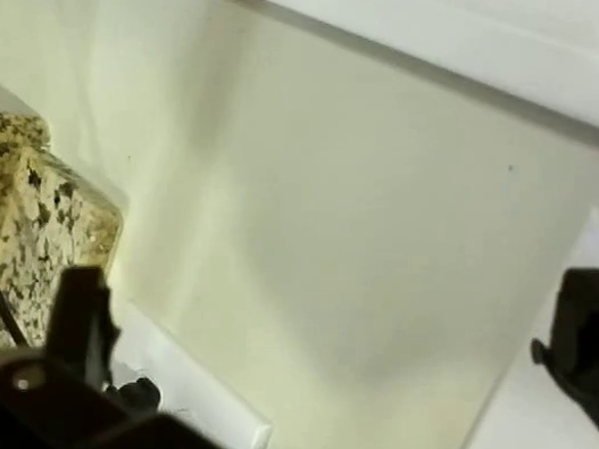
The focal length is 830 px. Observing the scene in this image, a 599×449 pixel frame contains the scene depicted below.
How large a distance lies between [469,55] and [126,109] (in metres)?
0.234

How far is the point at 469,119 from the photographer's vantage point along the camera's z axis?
1.067 feet

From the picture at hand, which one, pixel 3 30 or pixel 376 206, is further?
pixel 3 30

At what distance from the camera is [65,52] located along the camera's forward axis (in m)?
0.533

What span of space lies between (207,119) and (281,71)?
5.6 centimetres

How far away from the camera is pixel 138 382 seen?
1.488ft

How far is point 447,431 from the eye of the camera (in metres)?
0.324

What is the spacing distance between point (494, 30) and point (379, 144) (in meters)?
0.068

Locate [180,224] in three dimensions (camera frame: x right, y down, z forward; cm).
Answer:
(-6.4, 0.0, 44.0)

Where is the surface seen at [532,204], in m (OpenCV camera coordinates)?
(0.080, -0.007, 0.306)

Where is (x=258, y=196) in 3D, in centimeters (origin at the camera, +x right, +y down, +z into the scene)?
(-2.0, -1.4, 40.1)

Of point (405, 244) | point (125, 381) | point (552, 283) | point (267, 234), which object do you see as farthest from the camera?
point (125, 381)

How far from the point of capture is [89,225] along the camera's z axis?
0.464 metres

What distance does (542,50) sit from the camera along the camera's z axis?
0.295 metres

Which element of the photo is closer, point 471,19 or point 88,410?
point 88,410

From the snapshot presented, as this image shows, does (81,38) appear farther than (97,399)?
Yes

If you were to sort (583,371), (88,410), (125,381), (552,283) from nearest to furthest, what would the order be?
(88,410), (583,371), (552,283), (125,381)

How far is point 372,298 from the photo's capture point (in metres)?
0.351

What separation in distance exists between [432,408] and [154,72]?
0.805 feet

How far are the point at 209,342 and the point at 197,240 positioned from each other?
5.3 cm

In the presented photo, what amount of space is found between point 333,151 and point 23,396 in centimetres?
27.4

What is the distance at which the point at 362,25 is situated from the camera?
0.346m

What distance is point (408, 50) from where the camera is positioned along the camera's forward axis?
0.330m
